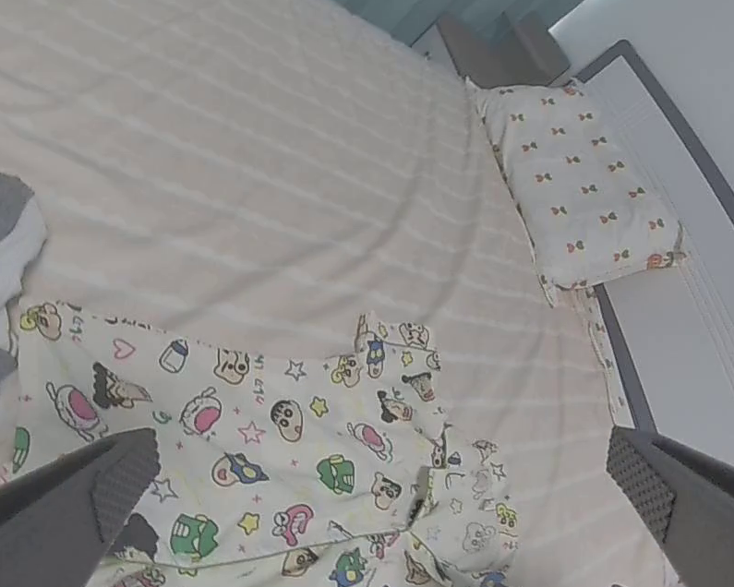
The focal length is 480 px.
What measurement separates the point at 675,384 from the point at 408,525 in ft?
2.801

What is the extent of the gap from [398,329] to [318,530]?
306mm

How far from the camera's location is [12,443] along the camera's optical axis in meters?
0.357

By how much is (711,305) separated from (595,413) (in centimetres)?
40.9

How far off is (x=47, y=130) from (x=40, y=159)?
0.044m

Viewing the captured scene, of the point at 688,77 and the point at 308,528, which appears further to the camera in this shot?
the point at 688,77

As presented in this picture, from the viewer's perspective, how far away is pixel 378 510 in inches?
21.48

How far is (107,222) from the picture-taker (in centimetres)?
49.5

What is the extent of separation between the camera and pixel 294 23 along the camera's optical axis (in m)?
0.919

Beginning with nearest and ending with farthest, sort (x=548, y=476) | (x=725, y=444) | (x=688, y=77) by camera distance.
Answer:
1. (x=548, y=476)
2. (x=725, y=444)
3. (x=688, y=77)

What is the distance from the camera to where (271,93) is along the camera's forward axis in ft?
2.539

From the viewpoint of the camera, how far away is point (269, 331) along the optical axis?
22.47 inches

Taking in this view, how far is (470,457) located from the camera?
644 millimetres

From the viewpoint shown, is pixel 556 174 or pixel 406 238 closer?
pixel 406 238

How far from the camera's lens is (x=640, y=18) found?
1276 millimetres

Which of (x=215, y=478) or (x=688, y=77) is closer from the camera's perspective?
(x=215, y=478)

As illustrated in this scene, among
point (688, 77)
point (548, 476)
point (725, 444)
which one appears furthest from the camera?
point (688, 77)

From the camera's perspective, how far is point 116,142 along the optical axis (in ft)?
1.766

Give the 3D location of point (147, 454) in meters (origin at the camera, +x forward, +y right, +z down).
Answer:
(0.097, -0.046, 0.035)

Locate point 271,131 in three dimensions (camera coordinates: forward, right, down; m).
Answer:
(0.733, -0.156, -0.257)

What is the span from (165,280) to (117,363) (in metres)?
0.117

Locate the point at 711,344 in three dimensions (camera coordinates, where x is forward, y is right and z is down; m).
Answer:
(0.999, 0.813, 0.152)

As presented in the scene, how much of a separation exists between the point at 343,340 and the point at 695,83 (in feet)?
4.134
